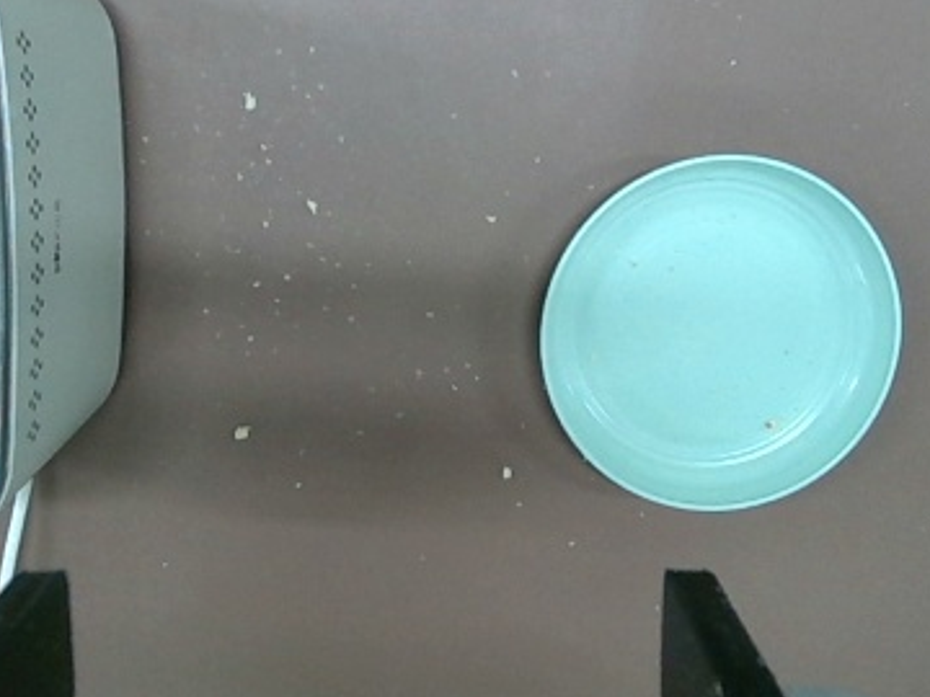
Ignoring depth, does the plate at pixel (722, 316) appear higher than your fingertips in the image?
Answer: yes
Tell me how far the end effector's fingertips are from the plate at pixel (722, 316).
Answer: 428 mm
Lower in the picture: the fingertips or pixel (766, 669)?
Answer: pixel (766, 669)
